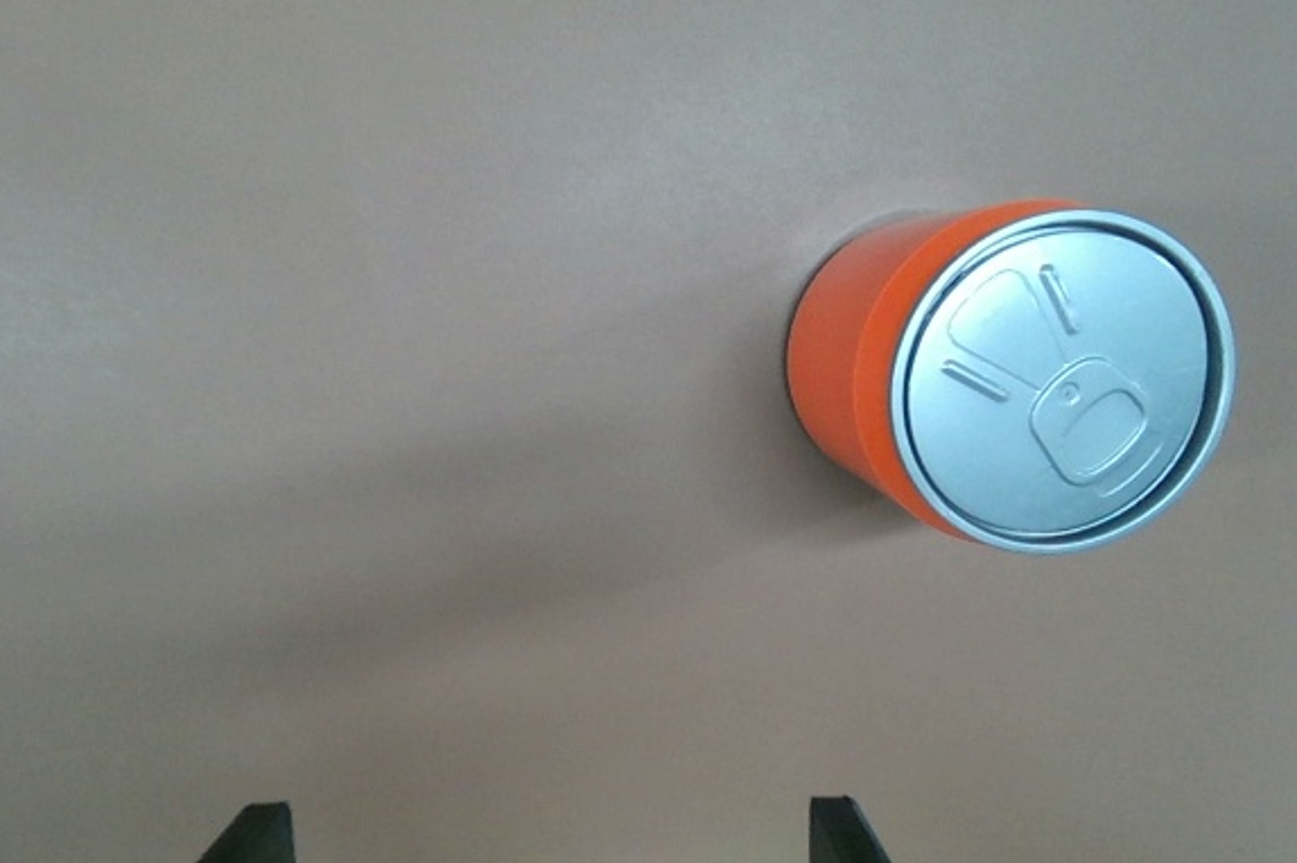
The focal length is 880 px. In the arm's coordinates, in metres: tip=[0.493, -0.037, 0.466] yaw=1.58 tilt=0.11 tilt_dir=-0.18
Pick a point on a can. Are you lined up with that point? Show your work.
Can: at (1015, 364)
Spot straight below the gripper: (602, 427)
Gap right in the picture ≈ 0.201 m
Gap up in the picture ≈ 0.059 m
Picture right, in the arm's axes = (cos(yaw), sin(yaw)) = (cos(1.58), sin(1.58)) = (-0.009, 1.000)
Picture up, in the arm's axes = (-sin(yaw), cos(yaw)) = (-1.000, -0.009)
Move = gap right · picture right + gap up · picture up = 0.201 · (-0.009, 1.000) + 0.059 · (-1.000, -0.009) = (-0.061, 0.200) m
Goal = tip + move = (0.493, -0.037) + (-0.061, 0.200) = (0.432, 0.163) m
Length of the move = √((-0.061)² + 0.200²) = 0.209 m
Lined up (within 0.02 m)? 0.209 ≥ 0.02, so no
